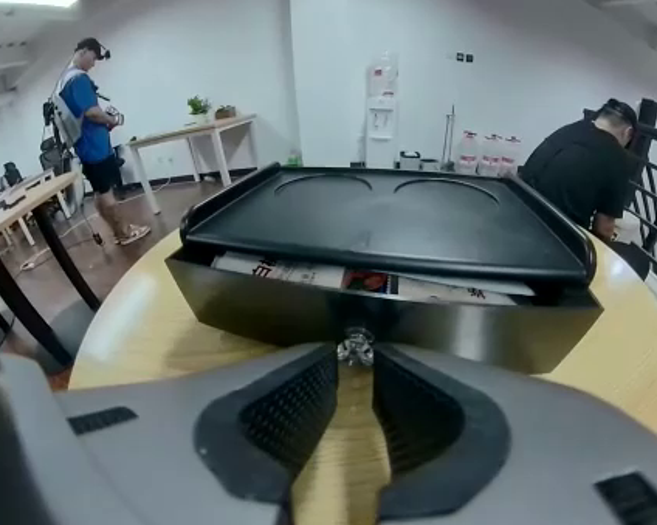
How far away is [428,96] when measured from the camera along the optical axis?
200.7cm

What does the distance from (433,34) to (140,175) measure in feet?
10.756

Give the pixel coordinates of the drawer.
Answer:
[381, 312]

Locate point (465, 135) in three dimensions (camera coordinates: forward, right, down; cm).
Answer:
(210.9, 152.4, -139.9)

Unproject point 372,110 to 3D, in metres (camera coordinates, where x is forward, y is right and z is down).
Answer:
(1.995, 0.418, -1.499)

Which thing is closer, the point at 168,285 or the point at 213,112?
the point at 168,285

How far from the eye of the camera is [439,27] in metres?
1.522

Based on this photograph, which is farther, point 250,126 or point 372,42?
point 250,126

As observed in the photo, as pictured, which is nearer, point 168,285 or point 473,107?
point 168,285

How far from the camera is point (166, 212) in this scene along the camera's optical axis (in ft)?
6.910

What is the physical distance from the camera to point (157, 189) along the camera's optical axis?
8.840ft

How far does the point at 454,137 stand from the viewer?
7.336 feet

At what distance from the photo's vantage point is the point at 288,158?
2609 mm

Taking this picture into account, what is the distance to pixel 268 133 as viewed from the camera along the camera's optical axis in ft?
7.960

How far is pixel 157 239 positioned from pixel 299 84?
194.4 cm

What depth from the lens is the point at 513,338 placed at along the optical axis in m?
0.084

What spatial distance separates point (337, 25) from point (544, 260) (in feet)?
8.638

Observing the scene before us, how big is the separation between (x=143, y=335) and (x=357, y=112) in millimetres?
2682
